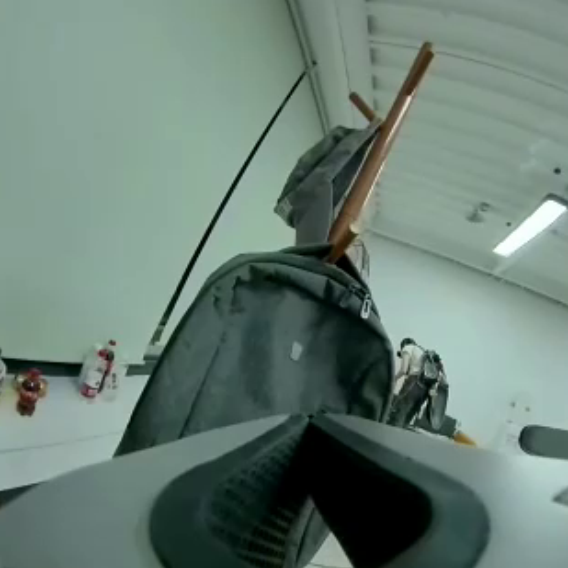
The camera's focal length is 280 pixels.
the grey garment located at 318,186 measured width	9 cm
